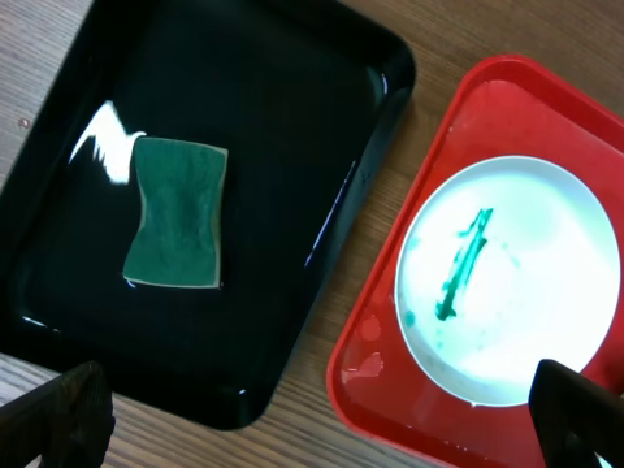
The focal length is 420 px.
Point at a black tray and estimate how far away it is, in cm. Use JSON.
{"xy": [295, 104], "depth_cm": 29.2}
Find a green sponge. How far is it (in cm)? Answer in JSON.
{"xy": [176, 212], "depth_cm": 25.6}
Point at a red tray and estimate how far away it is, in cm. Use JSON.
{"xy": [373, 377], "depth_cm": 31.5}
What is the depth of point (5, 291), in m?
0.26
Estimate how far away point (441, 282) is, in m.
0.32
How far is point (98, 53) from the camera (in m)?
0.25
